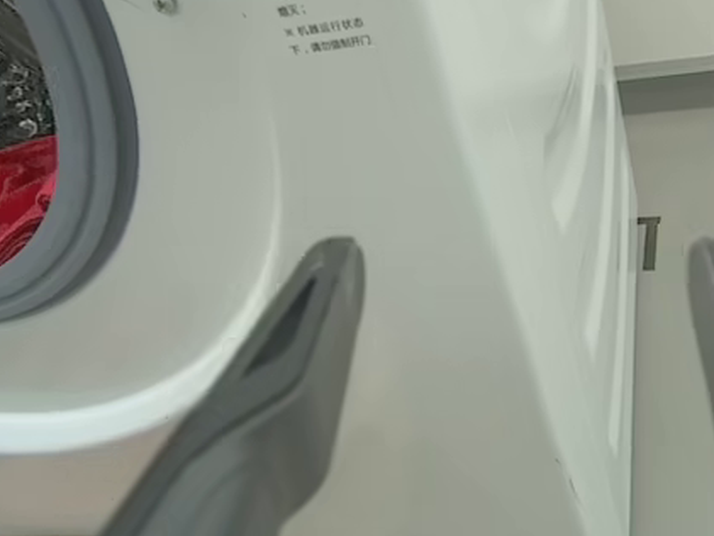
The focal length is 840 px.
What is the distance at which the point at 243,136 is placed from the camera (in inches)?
11.93

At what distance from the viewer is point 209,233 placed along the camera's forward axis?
34.5 cm

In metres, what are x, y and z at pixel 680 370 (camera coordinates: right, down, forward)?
(0.241, 0.079, 0.608)

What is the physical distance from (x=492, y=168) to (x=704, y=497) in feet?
1.141

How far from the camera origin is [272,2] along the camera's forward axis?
0.249 m

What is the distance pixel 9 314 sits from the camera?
0.409m

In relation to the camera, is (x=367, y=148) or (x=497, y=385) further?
(x=497, y=385)

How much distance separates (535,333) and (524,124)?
0.086 metres

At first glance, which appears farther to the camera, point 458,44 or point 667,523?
point 667,523

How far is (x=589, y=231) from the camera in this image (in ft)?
1.549

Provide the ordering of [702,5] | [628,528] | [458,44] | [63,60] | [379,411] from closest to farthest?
[458,44] < [63,60] < [379,411] < [628,528] < [702,5]

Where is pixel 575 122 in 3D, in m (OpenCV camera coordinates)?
(0.122, -0.080, 0.455)

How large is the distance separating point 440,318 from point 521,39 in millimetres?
124

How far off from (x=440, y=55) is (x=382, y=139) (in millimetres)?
36

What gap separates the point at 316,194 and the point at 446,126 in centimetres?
5.6

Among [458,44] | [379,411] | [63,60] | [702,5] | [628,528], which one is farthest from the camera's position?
[702,5]

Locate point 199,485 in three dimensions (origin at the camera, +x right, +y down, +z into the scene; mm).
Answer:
(-13, 18, 74)

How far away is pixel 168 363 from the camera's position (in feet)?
1.340

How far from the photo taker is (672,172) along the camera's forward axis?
0.804 metres

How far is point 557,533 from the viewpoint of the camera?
40.3cm

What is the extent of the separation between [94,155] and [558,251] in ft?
0.665

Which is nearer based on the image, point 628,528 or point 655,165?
point 628,528

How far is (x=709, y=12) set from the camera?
30.44 inches
